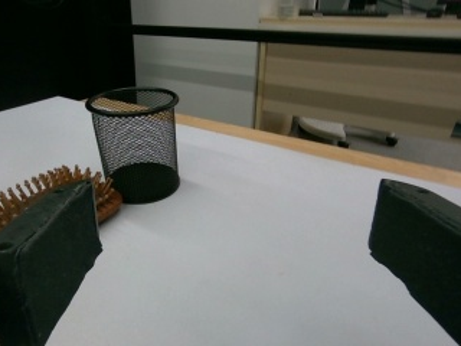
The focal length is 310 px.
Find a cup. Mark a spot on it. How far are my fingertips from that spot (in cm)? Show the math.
Where the fingertips would meet: at (230, 190), depth ≈ 11.2 cm
Cup: at (136, 143), depth ≈ 29.1 cm
Ahead = object depth - fingertip depth = 29.1 - 11.2 = 17.9 cm
Right of the fingertips ≈ -7.3 cm
Down from the fingertips ≈ -3.4 cm
Total distance = √(ahead² + right² + down²) = √(17.9² + (-7.3)² + (-3.4)²) = 19.6 cm
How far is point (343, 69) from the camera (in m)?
1.293
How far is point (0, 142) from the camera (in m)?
0.466
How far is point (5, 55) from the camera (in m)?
0.945
